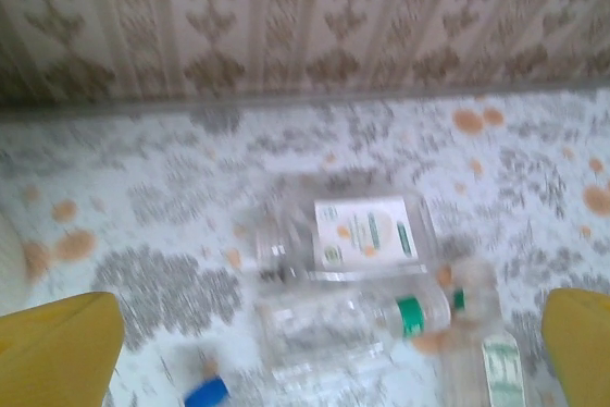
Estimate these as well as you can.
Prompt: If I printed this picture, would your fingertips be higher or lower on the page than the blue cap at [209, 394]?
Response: Higher

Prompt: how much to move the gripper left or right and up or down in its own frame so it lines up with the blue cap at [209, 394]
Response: 8.4 cm to the left / 21.4 cm down

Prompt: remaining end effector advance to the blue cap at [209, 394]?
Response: About 12.6 cm

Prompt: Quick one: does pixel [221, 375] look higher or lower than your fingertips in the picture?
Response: Lower

